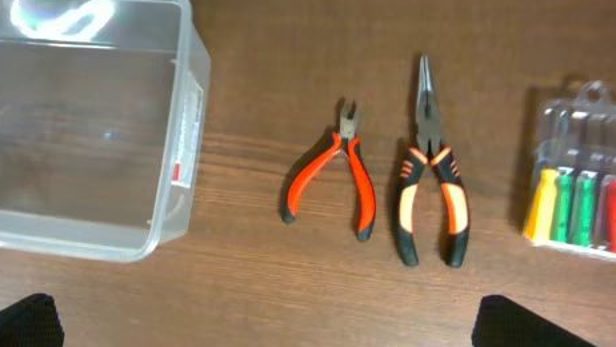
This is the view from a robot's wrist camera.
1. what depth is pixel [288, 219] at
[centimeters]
35.1 cm.
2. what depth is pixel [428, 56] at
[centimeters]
37.0 cm.
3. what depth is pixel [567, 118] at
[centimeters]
35.7 cm.
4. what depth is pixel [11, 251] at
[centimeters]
36.7 cm.
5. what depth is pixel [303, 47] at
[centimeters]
37.5 cm.
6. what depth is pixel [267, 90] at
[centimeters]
37.2 cm.
